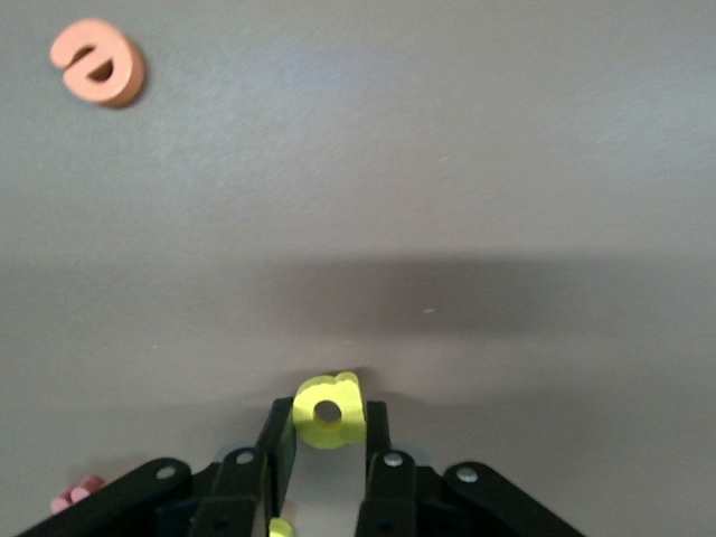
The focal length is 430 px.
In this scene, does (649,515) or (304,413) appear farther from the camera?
(649,515)

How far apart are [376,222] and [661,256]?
0.109 meters

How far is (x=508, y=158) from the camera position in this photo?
15.7 centimetres

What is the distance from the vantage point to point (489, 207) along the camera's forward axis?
0.160 m

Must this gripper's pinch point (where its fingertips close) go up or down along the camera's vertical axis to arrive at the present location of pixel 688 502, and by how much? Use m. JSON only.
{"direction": "down", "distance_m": 0.037}

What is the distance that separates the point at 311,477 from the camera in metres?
0.176

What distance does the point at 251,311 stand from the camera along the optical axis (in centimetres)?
16.6

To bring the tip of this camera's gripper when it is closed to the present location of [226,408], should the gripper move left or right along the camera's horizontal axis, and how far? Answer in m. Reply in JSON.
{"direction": "left", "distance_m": 0.043}

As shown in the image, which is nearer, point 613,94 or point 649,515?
point 613,94

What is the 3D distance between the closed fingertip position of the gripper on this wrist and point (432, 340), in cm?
5.1

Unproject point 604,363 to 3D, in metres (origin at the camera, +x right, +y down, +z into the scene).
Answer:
(0.096, 0.037, 0.169)

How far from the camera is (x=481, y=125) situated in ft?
0.511

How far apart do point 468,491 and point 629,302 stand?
10.8 centimetres

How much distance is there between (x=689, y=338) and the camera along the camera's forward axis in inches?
6.61

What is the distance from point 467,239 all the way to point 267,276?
0.250 ft

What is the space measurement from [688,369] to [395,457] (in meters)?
0.132

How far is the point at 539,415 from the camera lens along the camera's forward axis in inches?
6.79

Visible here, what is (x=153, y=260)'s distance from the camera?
0.534ft

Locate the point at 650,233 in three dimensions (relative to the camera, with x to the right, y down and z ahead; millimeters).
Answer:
(109, -14, 162)

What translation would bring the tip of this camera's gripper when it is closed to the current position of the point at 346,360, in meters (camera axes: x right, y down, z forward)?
(0.005, -0.024, 0.005)

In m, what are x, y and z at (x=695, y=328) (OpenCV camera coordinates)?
(0.131, 0.023, 0.167)

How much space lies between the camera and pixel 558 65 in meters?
0.153

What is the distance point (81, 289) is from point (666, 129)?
8.90 inches

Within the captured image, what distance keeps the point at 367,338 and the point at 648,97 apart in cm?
13.5
